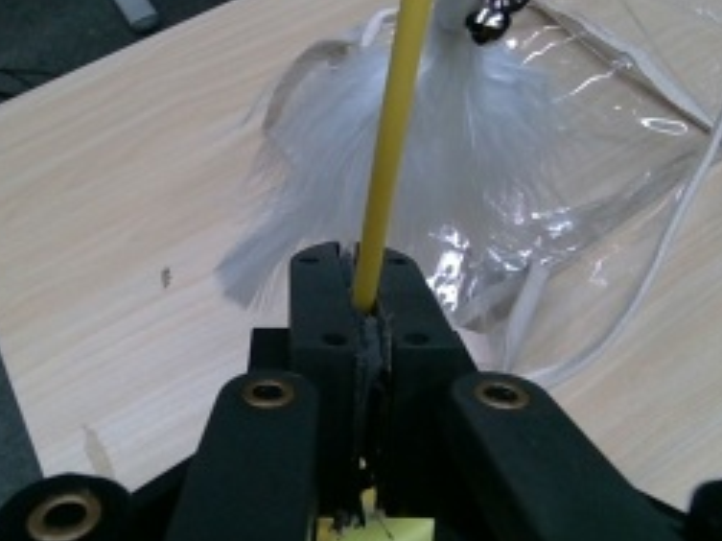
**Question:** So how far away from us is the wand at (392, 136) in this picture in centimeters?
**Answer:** ~8.8 cm

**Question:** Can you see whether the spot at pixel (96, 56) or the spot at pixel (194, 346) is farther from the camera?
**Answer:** The spot at pixel (96, 56)

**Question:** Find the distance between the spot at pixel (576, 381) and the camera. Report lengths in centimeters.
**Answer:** ~36.4 cm

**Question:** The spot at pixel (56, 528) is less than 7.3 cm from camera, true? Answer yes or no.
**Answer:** Yes

